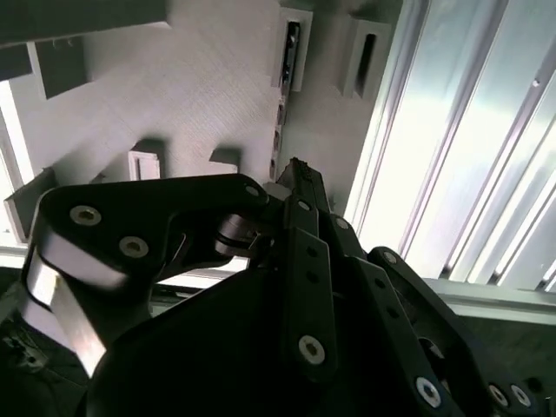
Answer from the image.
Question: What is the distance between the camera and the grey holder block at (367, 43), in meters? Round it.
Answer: The depth is 0.16m.

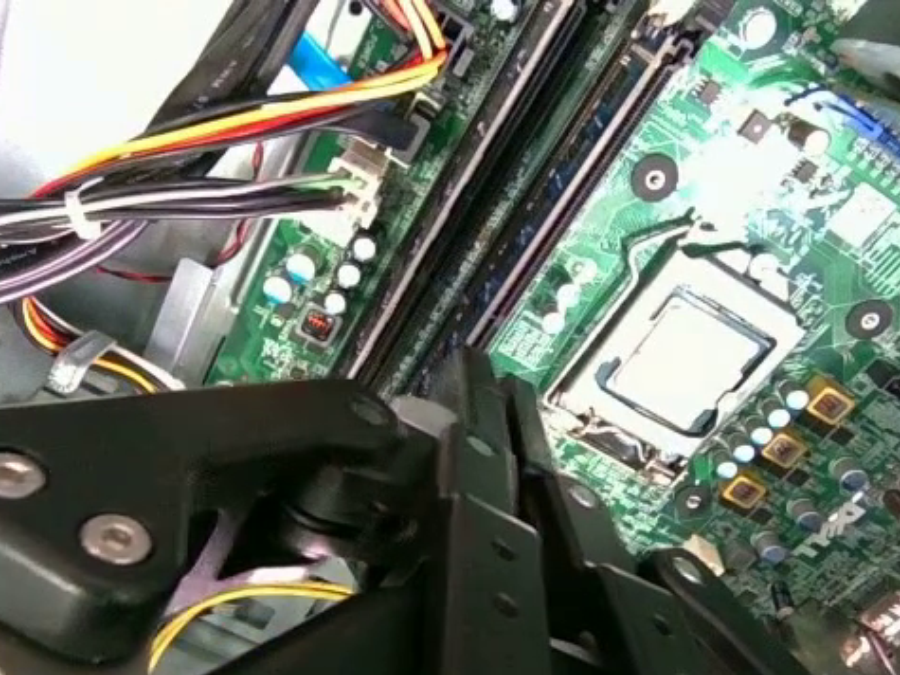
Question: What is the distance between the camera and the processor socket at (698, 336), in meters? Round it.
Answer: The depth is 0.21m.

